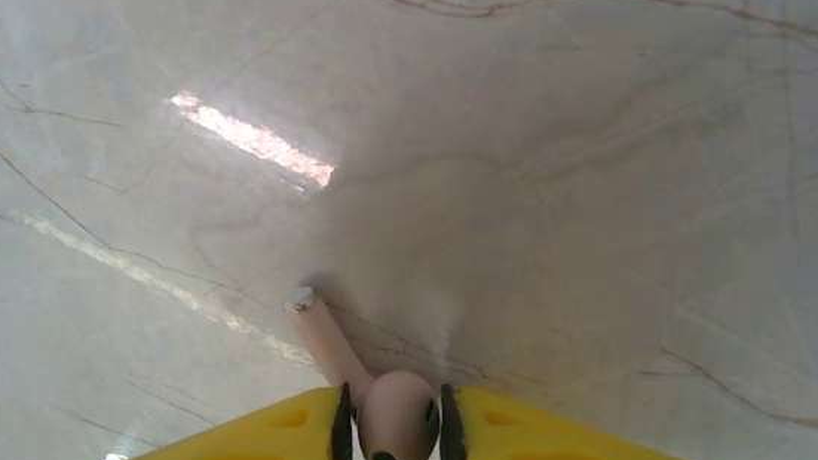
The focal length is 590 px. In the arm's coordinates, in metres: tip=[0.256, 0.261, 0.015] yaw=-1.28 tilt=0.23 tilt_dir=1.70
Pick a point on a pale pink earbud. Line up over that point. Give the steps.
Pale pink earbud: pixel (395, 404)
Spot straight below the gripper: (395, 417)
Error right in the picture ≈ 0.000 m
Error up in the picture ≈ 0.005 m
Picture right, in the arm's axes = (cos(yaw), sin(yaw)) = (cos(-1.28), sin(-1.28)) = (0.287, -0.958)
Picture up, in the arm's axes = (-sin(yaw), cos(yaw)) = (0.958, 0.287)
Move = error right × picture right + error up × picture up = 0.000 × (0.287, -0.958) + 0.005 × (0.958, 0.287) = (0.005, 0.001) m
Goal = tip + move = (0.256, 0.261) + (0.005, 0.001) = (0.261, 0.262) m
Distance to move = √(0.005² + 0.001²) = 0.005 m
Lined up before moving (within 0.02 m)? 0.005 < 0.02, so yes
